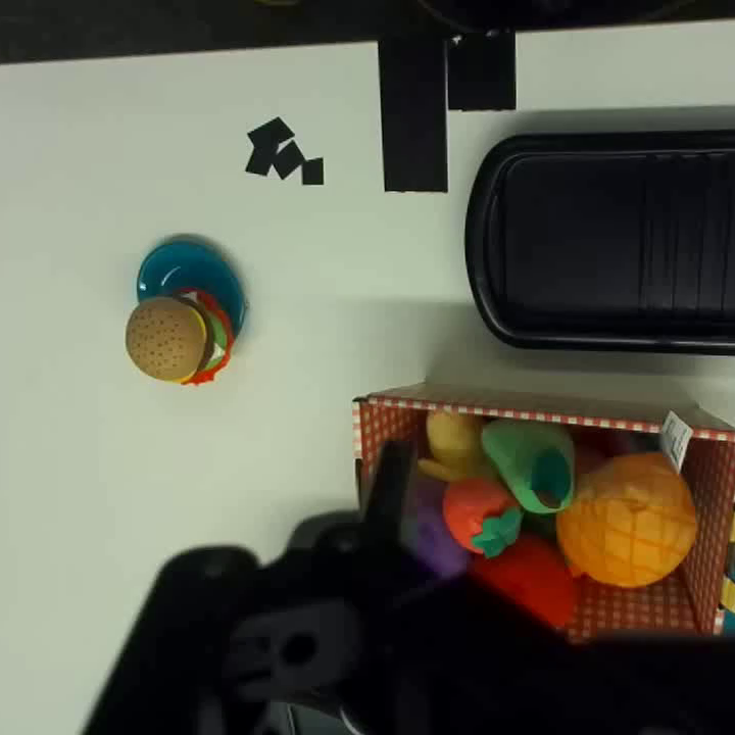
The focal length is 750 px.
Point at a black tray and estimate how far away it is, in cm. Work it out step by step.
Pixel: (658, 238)
Opposite edges: (657, 133), (657, 350)
Size in the image = 350 − 133 = 217 px
Real size ≈ 15.2 cm
Distance = focal length × real size / size in the image = 750 × 15.2 / 217 = 52.5 cm
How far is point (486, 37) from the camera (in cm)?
52.7
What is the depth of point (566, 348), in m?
0.57
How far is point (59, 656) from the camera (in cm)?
82.4
